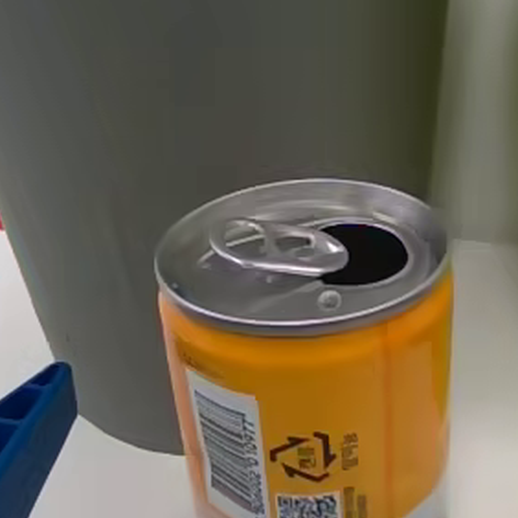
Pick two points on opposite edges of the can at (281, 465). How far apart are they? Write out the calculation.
Actual size ≈ 4.7 cm
Edges: (190, 465), (445, 465)
Apparent size = 445 − 190 = 255 px
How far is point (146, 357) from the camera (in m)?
0.246
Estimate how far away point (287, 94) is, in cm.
20.4
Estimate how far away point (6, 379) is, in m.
0.309
